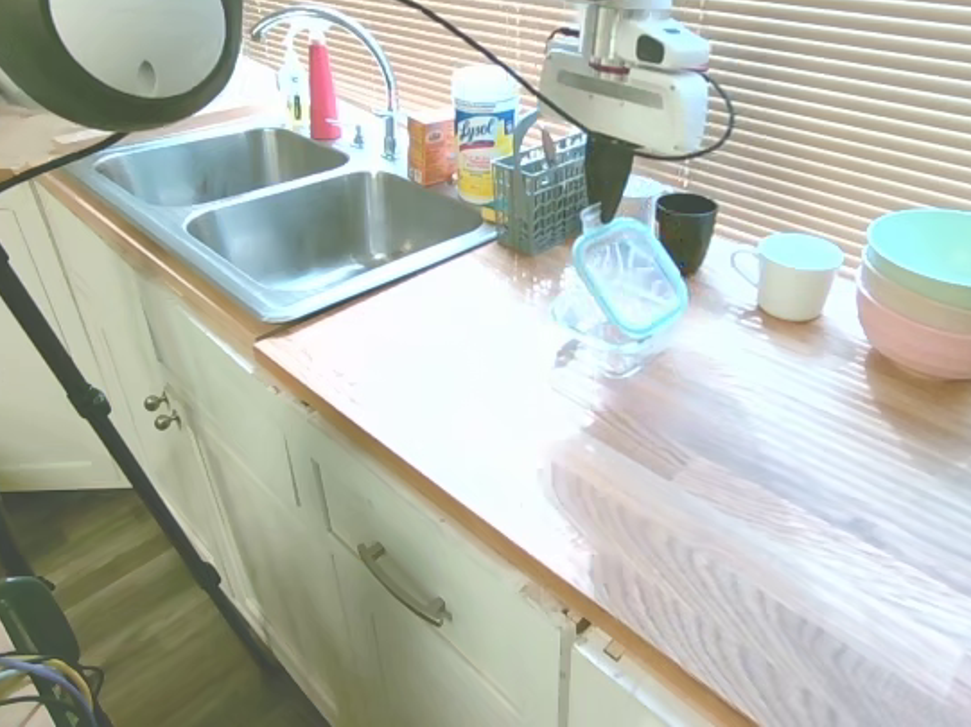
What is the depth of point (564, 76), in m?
0.741
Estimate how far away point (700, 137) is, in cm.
66.3
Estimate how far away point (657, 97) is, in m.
0.662
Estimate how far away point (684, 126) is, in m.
0.643
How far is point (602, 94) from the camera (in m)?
0.707
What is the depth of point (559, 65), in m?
0.739
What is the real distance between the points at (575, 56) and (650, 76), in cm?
10.4
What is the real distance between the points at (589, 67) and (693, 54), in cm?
12.0
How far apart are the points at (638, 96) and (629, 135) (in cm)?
4.0
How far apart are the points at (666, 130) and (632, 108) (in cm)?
4.5
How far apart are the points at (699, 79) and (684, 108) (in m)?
0.031
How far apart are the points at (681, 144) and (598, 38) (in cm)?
12.6
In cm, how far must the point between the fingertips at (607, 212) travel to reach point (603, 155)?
6.7
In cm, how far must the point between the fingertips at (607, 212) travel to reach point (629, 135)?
10.1
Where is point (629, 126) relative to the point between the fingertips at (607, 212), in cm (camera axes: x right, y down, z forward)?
1.3, -7.6, -7.9
